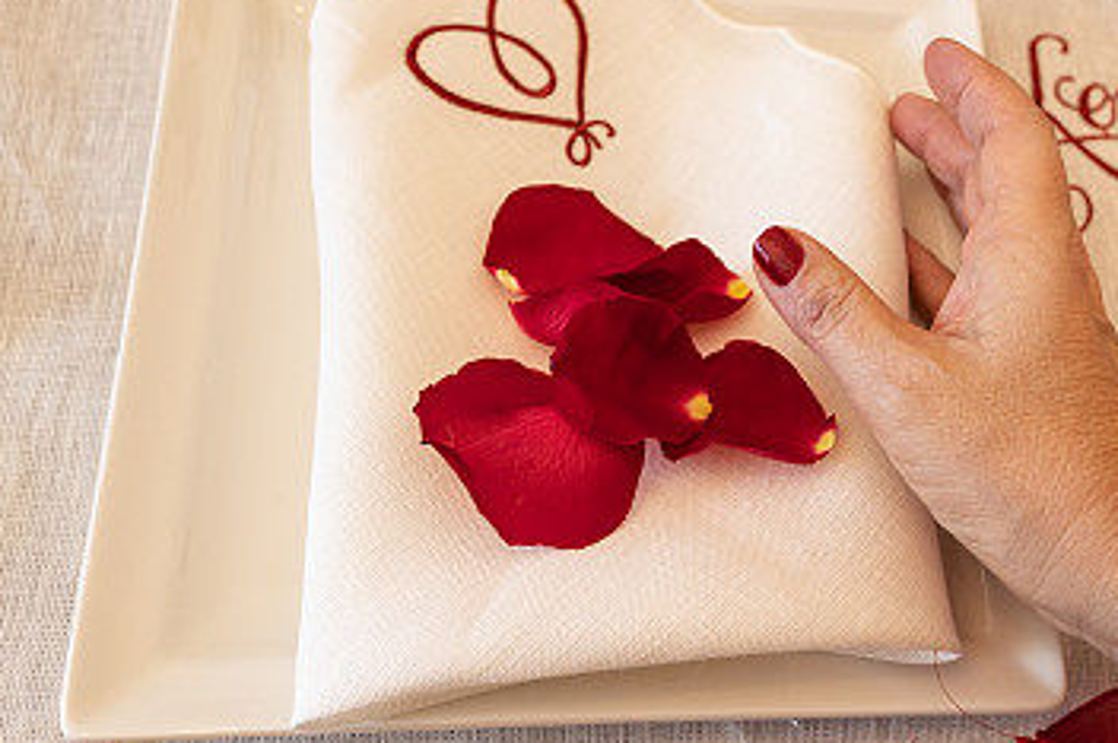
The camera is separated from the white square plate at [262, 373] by 41 centimetres.
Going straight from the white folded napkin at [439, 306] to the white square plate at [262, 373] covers 6 centimetres.
